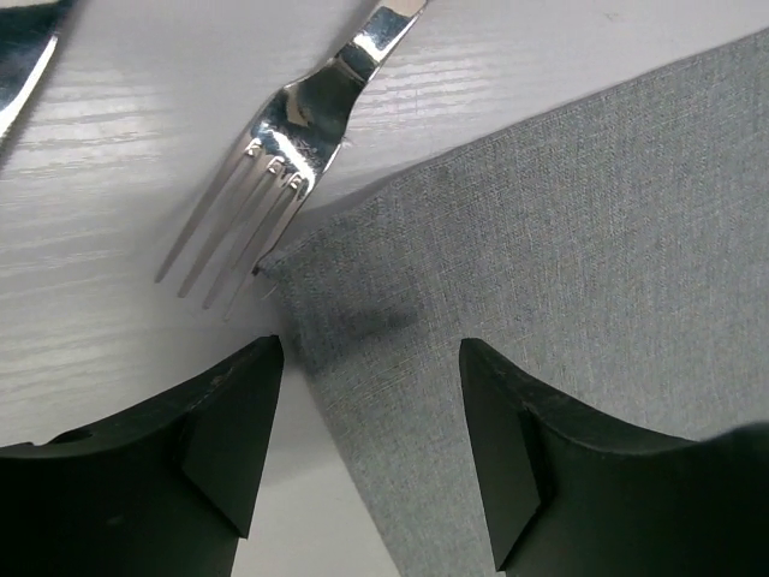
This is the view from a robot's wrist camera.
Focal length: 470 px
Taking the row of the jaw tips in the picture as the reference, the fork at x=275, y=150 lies above it.
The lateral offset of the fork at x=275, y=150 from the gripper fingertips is 2.5 centimetres to the left.
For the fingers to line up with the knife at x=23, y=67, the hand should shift 7.7 centimetres to the left.
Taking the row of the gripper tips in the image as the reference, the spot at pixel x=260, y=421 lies below it.
